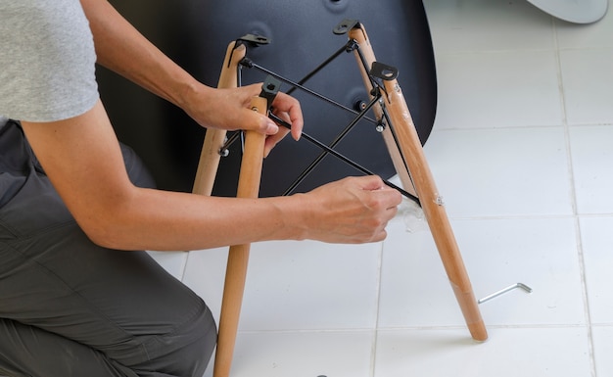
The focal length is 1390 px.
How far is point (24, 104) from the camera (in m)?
1.481
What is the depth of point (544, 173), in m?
2.148
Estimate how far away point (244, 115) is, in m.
1.768
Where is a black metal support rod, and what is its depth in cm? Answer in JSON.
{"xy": [346, 159], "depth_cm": 185.6}
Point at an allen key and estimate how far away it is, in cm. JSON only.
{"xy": [505, 291], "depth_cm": 193.7}
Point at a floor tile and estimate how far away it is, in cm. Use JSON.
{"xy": [487, 273], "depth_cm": 197.8}
